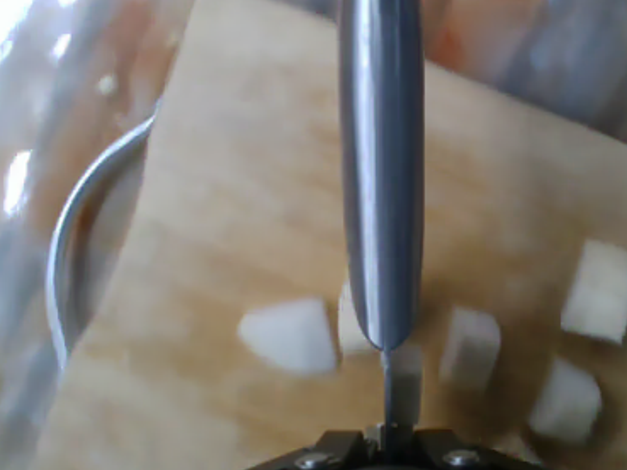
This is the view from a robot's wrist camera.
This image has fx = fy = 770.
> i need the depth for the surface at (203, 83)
293mm.
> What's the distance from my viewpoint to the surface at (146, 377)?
321mm.
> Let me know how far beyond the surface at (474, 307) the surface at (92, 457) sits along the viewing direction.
48mm.
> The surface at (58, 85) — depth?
324mm.
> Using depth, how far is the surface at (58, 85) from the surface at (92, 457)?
153mm.
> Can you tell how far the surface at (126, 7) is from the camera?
312mm.
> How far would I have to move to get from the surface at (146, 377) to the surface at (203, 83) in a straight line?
120mm.
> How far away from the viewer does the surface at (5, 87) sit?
329mm.
